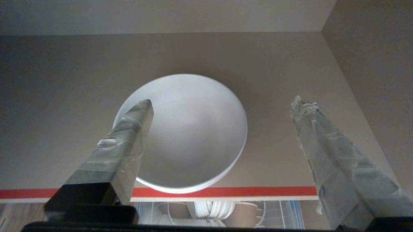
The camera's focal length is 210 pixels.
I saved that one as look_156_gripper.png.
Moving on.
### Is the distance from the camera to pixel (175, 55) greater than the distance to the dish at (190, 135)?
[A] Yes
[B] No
[A] Yes

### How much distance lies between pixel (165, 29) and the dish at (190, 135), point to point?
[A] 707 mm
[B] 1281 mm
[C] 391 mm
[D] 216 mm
[D] 216 mm

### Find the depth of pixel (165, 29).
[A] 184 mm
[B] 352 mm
[B] 352 mm

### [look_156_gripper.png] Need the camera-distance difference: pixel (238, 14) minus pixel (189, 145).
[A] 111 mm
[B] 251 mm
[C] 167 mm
[A] 111 mm

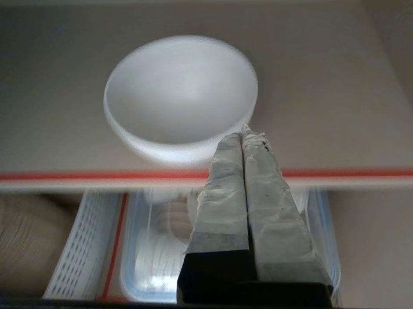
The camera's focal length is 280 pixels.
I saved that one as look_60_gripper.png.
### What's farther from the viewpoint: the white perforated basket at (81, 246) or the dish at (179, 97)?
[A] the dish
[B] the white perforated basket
[B] the white perforated basket

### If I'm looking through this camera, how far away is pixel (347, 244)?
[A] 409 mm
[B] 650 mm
[A] 409 mm

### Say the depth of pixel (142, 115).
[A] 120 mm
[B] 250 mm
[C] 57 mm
[B] 250 mm

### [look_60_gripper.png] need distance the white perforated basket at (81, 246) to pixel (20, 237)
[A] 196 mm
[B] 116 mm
[B] 116 mm

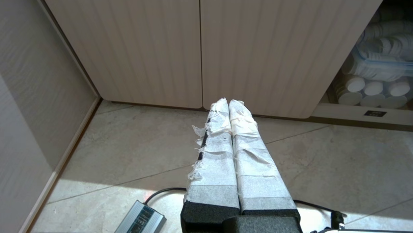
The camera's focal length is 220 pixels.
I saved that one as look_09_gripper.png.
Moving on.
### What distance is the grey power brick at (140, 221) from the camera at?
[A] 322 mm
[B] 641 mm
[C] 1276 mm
[B] 641 mm

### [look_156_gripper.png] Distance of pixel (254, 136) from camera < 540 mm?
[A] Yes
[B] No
[A] Yes

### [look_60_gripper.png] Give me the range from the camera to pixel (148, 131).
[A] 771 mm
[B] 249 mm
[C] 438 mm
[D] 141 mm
[B] 249 mm

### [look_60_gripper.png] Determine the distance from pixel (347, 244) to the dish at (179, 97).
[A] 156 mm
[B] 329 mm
[B] 329 mm

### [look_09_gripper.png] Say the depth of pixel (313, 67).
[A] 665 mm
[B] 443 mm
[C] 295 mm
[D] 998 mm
[A] 665 mm

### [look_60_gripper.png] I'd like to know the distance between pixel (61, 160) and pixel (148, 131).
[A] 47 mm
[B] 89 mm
[B] 89 mm

